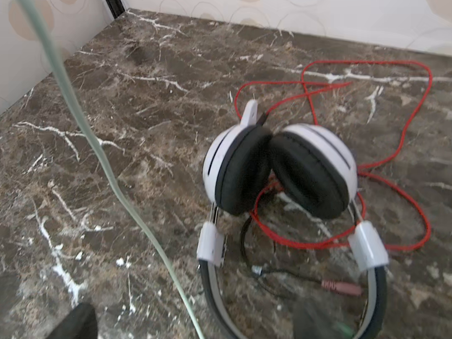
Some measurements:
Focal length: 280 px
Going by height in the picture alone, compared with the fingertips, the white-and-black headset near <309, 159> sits higher.
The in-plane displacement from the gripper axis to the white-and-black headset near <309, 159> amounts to 10.8 centimeters right and 3.4 centimeters down.
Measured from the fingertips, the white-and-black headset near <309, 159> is 20.3 centimeters away.
